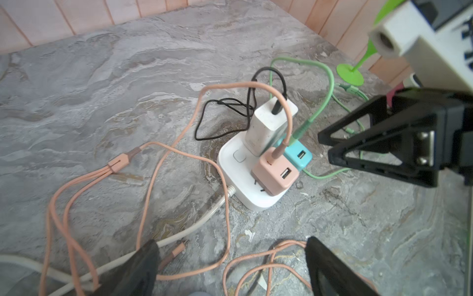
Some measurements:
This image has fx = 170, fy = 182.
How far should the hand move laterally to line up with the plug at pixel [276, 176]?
4.7 centimeters right
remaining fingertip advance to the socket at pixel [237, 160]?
around 13.0 centimeters
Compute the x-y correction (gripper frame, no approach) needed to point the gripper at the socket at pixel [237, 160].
0.9 centimeters right, then 2.2 centimeters down
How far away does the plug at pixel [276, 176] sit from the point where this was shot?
around 16.8 centimeters
